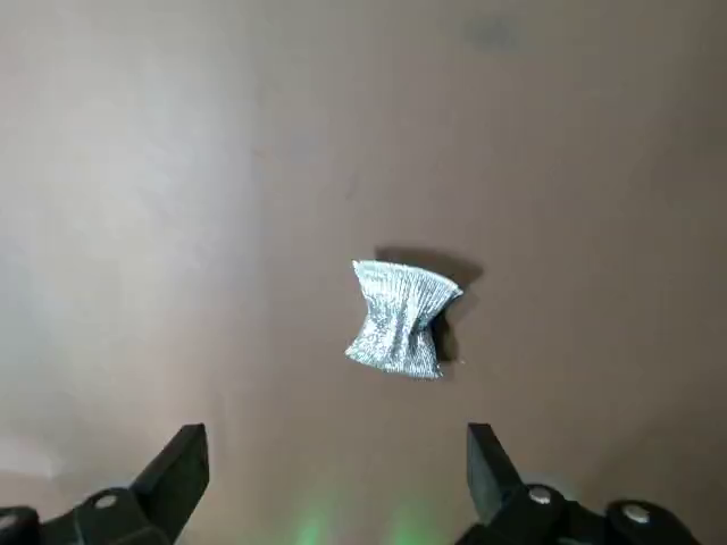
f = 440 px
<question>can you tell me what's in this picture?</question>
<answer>a shiny silver, ribbed-looking piece pinched in at the middle sits on a plain brownish surface, with two black gripper fingers and a bit of green light at the bottom.</answer>
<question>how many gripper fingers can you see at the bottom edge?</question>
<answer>there are two gripper fingers in view.</answer>
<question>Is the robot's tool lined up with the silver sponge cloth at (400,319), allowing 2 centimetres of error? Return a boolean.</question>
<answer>false</answer>
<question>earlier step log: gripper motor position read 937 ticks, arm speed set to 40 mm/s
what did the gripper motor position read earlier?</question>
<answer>937 ticks</answer>
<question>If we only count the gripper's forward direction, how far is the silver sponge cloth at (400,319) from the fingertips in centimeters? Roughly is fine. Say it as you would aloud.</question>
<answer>twenty centimetres</answer>
